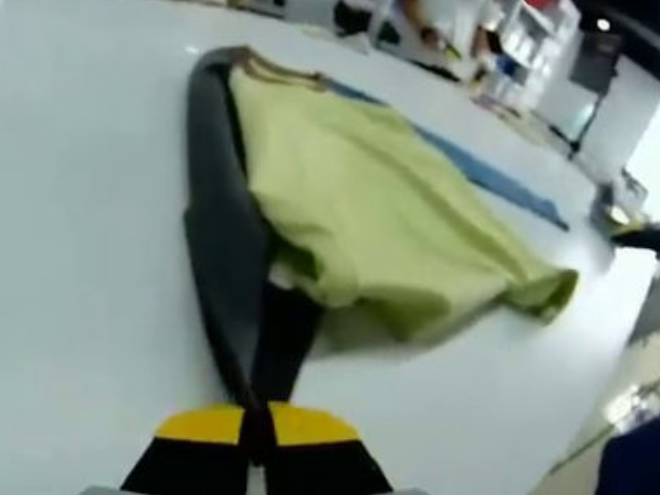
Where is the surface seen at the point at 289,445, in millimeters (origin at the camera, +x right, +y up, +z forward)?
(-8, -49, 82)

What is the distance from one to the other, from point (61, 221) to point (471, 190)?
1.238 ft

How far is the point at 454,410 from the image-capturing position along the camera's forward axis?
0.17 meters

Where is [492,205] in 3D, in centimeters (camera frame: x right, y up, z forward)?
(20.6, 5.0, 43.1)

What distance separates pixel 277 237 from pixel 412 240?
0.372 feet

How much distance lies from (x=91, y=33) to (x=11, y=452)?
0.56 m

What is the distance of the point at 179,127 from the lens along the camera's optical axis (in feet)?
0.88

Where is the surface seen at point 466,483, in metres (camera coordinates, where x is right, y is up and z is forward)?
(0.072, -0.112, 0.144)

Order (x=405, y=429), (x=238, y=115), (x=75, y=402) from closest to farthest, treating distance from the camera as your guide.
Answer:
(x=75, y=402) < (x=405, y=429) < (x=238, y=115)

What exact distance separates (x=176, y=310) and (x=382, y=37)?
2.83 meters

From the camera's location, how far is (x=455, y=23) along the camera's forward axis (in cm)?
134.7

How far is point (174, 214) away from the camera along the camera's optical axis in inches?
7.65

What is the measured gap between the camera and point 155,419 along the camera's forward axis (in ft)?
0.37

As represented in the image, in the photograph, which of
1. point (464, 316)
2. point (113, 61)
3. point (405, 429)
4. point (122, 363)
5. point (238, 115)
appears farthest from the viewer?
point (113, 61)

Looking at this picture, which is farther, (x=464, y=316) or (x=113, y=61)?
(x=113, y=61)

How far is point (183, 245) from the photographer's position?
18.0 centimetres

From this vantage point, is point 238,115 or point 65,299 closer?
point 65,299

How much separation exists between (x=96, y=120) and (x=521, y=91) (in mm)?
4843

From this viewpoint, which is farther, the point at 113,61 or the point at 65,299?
the point at 113,61

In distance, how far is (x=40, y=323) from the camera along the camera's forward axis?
113mm

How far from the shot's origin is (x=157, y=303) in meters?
0.15

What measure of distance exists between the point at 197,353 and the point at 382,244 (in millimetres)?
139

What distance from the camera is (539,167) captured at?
85.5cm
